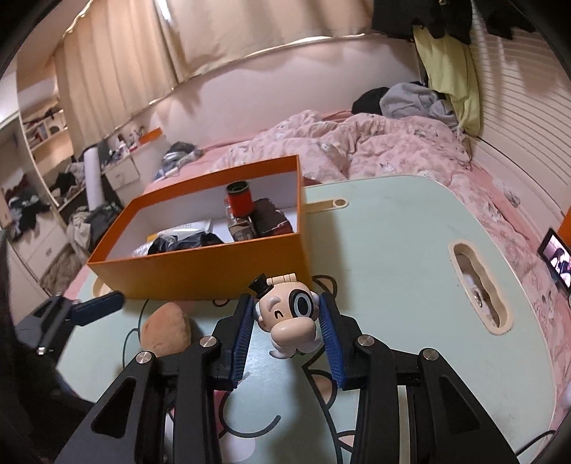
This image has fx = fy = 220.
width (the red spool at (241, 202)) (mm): 21
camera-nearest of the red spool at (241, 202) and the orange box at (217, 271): orange box
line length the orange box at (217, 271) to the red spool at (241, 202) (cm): 6.7
